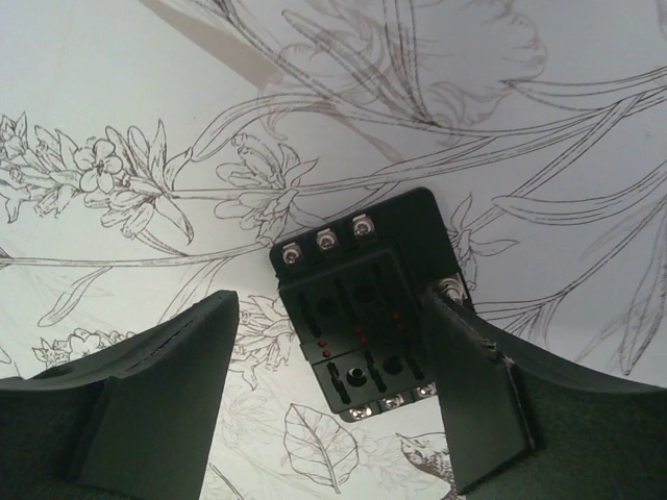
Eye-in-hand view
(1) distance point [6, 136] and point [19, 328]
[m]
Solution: My estimate is 0.086 m.
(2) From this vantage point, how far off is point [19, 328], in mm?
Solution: It's 188 mm away.
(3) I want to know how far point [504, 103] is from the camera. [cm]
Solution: Depth: 15.6 cm.
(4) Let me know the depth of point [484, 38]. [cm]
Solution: Point [484, 38] sits about 15.2 cm away.
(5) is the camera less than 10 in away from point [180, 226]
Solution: yes
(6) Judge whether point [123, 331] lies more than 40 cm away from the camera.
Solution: no
